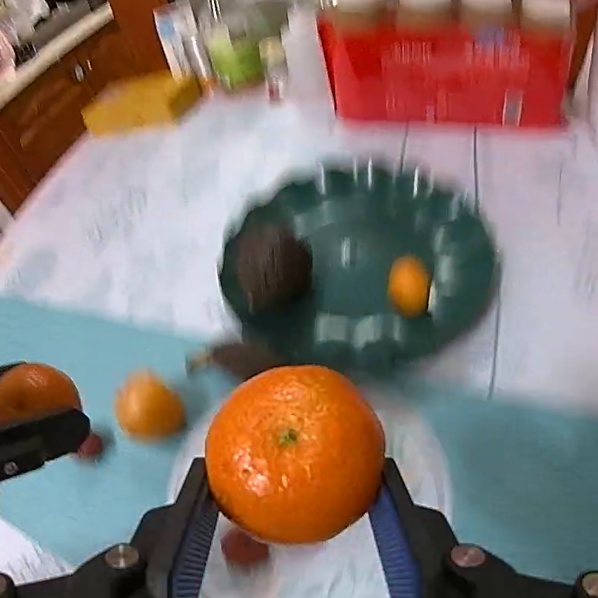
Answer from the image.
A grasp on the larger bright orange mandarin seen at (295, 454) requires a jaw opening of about 45 mm.
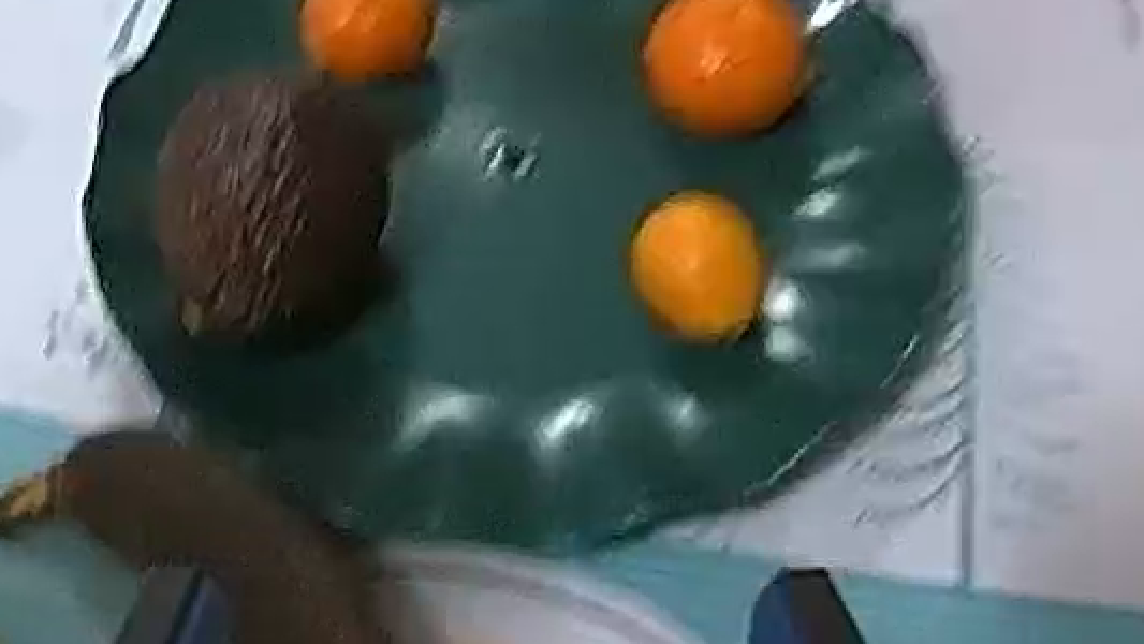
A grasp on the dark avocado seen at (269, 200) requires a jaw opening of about 59 mm.
